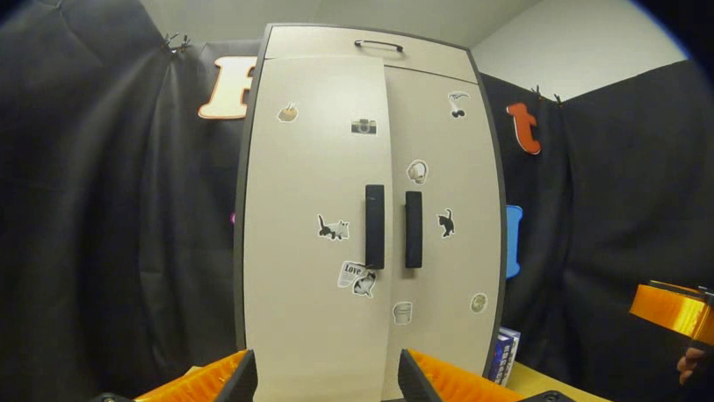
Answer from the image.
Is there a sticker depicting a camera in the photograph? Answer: Yes, a sticker depicting a camera is visible.
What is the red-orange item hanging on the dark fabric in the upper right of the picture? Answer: A letter "t"
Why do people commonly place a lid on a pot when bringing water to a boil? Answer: A lid traps heat and steam, so the water boils more quickly.
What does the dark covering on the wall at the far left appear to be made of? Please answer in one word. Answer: Fabric
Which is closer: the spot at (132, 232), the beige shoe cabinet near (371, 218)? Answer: The beige shoe cabinet near (371, 218)
